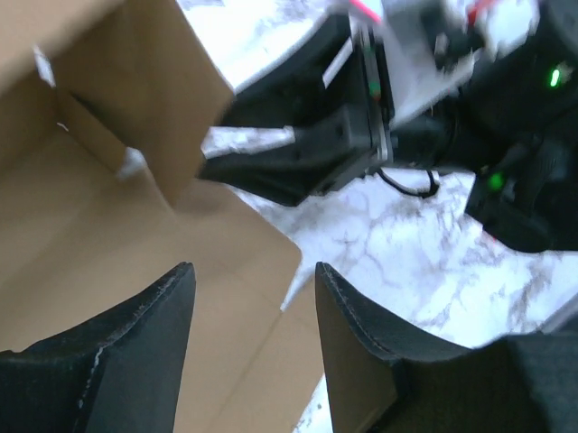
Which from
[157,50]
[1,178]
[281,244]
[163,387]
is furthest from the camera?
[281,244]

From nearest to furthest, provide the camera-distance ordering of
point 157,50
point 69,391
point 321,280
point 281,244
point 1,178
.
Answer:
point 69,391, point 321,280, point 157,50, point 1,178, point 281,244

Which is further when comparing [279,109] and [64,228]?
[64,228]

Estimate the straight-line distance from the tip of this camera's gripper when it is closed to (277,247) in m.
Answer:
0.22

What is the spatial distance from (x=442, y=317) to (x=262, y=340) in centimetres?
20.9

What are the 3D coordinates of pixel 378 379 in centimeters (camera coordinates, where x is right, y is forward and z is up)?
(1.4, 6.3, -2.6)

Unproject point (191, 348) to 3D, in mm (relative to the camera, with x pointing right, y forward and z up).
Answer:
(-77, 307, -105)

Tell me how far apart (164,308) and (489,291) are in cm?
45.7

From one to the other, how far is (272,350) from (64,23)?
10.88 inches

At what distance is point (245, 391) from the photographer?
1.035 ft

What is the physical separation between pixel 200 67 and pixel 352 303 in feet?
0.41

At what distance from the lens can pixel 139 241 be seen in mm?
313

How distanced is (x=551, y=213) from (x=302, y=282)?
200 mm

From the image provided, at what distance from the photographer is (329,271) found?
13.3cm

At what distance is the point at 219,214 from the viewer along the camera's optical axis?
13.73 inches

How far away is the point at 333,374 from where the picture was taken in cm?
10.6

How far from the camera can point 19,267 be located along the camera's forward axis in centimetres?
27.2

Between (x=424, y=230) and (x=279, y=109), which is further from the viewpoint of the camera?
(x=424, y=230)

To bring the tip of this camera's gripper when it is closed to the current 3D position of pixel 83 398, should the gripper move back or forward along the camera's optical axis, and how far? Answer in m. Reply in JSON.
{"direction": "back", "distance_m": 0.090}

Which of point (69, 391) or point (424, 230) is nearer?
point (69, 391)

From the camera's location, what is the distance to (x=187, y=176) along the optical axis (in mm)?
255

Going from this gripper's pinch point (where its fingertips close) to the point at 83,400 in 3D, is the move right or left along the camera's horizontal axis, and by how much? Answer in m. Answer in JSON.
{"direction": "left", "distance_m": 0.018}

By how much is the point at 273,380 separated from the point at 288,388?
1.6 cm

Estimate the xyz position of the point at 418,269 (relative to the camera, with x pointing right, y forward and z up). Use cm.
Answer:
(14.1, 43.1, -5.8)

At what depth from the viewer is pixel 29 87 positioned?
0.806ft

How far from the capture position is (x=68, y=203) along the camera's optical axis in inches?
11.71

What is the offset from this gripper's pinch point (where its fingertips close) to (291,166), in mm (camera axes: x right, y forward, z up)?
(15, 82, 50)
